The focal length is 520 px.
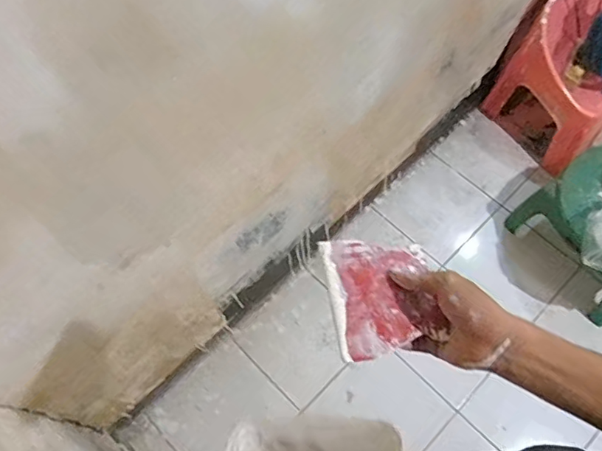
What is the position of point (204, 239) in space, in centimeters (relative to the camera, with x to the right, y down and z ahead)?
(-18.5, 2.7, 102.9)

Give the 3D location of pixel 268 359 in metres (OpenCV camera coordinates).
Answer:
(-0.087, 0.367, 1.431)

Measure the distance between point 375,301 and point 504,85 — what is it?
1.277 m

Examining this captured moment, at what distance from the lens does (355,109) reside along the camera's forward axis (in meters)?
1.121

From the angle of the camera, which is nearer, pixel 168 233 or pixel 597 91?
pixel 168 233

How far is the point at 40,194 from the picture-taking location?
0.677 m

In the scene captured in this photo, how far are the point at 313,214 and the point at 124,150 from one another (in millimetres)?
653

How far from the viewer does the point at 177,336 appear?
1.198m

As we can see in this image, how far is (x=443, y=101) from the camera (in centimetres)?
146.2

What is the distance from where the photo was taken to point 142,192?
2.651 ft

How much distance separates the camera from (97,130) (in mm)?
666

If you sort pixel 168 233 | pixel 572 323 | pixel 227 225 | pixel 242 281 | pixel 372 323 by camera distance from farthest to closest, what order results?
pixel 572 323 > pixel 242 281 > pixel 227 225 > pixel 168 233 > pixel 372 323

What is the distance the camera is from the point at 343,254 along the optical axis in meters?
0.510

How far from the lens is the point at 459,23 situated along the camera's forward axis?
1318 millimetres

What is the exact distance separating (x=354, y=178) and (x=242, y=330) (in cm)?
51.4

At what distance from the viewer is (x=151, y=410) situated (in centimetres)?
136.4

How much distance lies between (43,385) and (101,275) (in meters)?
0.268

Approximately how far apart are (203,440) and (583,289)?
43.16 inches

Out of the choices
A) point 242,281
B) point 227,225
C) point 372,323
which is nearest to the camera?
point 372,323

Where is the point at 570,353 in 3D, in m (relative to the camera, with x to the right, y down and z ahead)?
(0.233, 0.111, 0.437)

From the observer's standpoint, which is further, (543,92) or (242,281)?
(543,92)

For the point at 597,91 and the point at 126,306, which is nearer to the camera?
the point at 126,306

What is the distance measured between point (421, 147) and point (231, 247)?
0.820 meters
